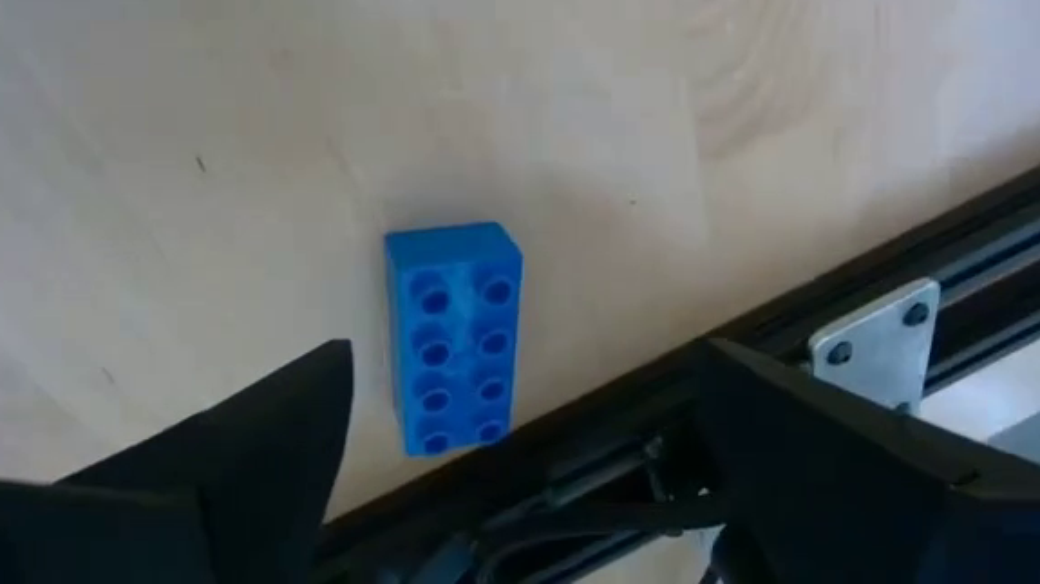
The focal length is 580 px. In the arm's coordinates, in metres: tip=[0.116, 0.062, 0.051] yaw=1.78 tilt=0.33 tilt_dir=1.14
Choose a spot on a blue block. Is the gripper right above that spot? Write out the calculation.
Blue block: pixel (453, 264)
Going straight down, the gripper lands at: (480, 271)
Gap right in the picture ≈ -0.007 m
Gap up in the picture ≈ 0.002 m
Picture right, in the arm's axes = (cos(yaw), sin(yaw)) = (cos(1.78), sin(1.78)) = (-0.208, 0.978)
Picture up, in the arm's axes = (-sin(yaw), cos(yaw)) = (-0.978, -0.208)
Move = gap right · picture right + gap up · picture up = -0.007 · (-0.208, 0.978) + 0.002 · (-0.978, -0.208) = (0.000, -0.007) m
New position = tip + move = (0.116, 0.062) + (0.000, -0.007) = (0.116, 0.055) m
Length of the move = √(0.000² + (-0.007)²) = 0.007 m
Lined up (within 0.02 m)? 0.007 < 0.02, so yes
